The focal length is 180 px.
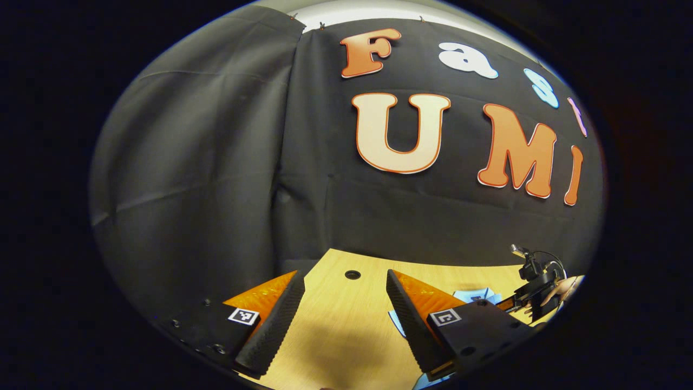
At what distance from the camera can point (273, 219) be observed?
0.597 meters

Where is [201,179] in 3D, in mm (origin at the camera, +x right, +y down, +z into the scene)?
(-385, -59, 339)

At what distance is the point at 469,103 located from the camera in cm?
37.1

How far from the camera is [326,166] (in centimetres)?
65.5

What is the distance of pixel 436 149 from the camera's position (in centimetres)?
47.3

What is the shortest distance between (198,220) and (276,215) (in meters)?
0.300

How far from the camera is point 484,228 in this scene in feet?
1.549

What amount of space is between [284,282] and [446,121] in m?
0.597

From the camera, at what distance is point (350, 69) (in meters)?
0.513

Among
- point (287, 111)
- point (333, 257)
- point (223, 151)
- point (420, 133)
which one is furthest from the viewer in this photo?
point (333, 257)

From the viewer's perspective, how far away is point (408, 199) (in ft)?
1.838

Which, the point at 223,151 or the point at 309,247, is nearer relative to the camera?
the point at 223,151

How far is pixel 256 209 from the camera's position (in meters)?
0.504

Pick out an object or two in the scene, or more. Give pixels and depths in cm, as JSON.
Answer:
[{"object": "blue shirt", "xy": [476, 294], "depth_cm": 36.7}]

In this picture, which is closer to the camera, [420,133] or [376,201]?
[420,133]

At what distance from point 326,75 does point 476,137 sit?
0.631m

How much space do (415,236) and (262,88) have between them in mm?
821

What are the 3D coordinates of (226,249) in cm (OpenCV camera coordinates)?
(-36.8, 17.6, 41.6)
